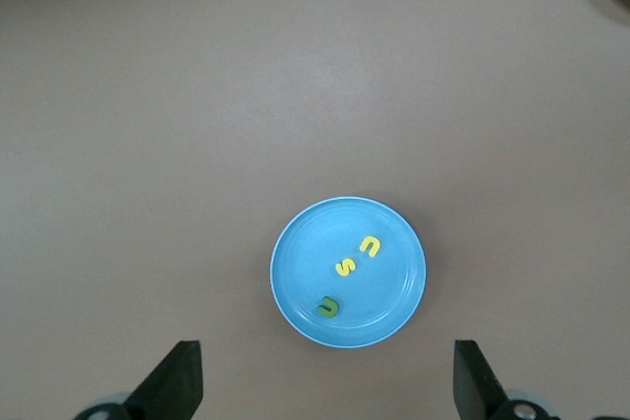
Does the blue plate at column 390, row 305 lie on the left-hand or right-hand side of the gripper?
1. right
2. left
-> 1
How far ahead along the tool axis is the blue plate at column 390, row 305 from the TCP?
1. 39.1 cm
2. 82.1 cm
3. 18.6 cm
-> 1
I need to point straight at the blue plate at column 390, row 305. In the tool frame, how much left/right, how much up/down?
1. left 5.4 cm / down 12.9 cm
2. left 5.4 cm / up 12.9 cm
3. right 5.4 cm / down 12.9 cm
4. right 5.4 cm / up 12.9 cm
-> 3
